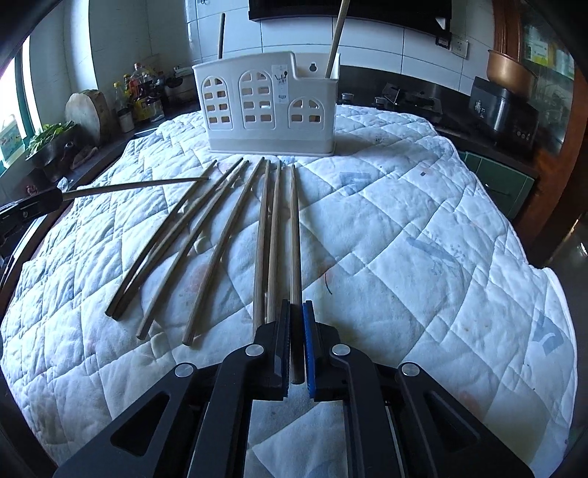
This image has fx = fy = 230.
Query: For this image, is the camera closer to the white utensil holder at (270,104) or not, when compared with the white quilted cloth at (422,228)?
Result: Nope.
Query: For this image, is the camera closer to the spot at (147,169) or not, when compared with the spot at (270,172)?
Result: Nope.
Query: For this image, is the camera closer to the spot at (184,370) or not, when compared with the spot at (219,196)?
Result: Yep.
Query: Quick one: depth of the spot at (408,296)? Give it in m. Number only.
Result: 0.145
